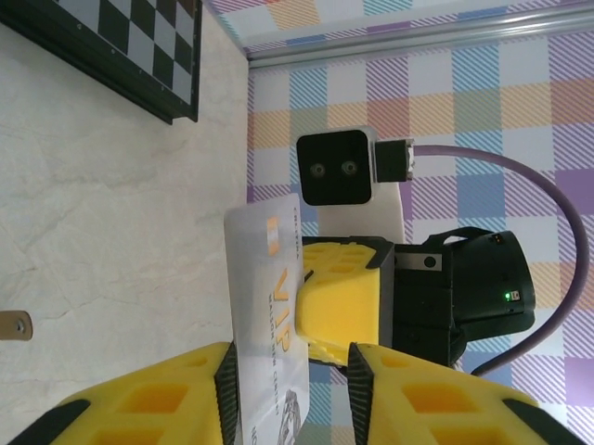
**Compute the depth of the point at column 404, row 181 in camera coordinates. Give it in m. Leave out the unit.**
0.192

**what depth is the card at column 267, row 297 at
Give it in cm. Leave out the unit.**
10.1

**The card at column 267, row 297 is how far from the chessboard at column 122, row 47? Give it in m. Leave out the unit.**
0.361

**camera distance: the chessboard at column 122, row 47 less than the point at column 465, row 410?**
Nope.

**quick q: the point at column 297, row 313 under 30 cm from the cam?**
Yep.

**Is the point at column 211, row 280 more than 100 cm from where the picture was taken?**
Nope.

